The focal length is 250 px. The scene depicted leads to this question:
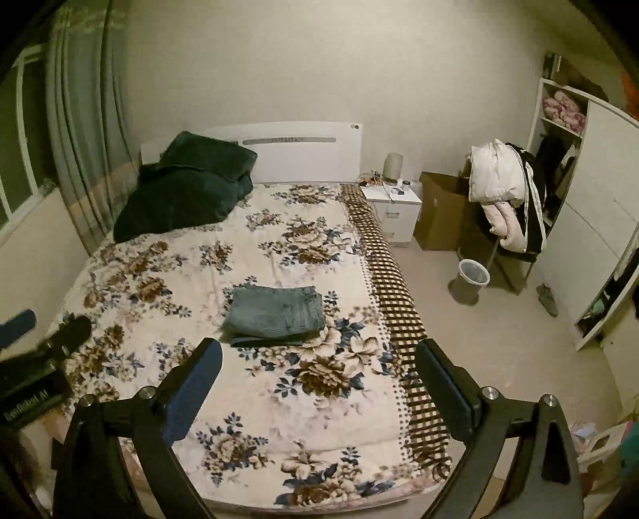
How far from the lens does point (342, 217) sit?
1.394 meters

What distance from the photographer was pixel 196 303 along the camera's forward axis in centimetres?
88.8

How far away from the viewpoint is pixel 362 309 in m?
0.898

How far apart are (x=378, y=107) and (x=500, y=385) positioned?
82.99 inches

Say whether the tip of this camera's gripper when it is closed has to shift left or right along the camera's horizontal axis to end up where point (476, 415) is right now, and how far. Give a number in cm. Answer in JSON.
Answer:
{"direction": "right", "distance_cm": 5.9}

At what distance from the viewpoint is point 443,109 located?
1.495 m

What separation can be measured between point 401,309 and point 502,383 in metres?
1.036

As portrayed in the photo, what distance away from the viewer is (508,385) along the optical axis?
1083mm

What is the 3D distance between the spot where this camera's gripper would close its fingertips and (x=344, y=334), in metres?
0.720

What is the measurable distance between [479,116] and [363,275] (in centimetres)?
190.8

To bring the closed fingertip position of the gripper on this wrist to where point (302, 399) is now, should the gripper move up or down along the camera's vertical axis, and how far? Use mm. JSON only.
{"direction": "down", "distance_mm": 342}

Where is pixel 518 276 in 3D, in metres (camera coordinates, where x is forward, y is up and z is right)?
(1.815, -0.056, 1.977)

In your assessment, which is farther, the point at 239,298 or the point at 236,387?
the point at 239,298

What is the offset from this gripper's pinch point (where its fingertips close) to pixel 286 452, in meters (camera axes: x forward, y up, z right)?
(0.414, -0.471, -0.087)

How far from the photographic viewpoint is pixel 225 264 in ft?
3.498

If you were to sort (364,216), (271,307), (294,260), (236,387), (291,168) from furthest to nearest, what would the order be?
(291,168) > (364,216) > (294,260) > (271,307) > (236,387)

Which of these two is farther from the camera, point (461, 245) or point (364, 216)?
point (461, 245)

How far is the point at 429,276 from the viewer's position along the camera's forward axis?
180.0 centimetres

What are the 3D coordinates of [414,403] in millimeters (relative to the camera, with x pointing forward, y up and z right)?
(634, -408, 297)

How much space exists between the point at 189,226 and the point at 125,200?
3.127 ft

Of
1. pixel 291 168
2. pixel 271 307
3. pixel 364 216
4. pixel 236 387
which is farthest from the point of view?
pixel 291 168

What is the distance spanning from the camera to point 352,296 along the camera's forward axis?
0.944m

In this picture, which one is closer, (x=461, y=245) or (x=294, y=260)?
(x=294, y=260)

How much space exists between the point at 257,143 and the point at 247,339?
147.3cm

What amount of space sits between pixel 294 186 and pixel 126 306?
4.421 feet

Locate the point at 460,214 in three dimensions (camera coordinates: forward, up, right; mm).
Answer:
(1747, 461, 1176)

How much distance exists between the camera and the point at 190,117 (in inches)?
56.22
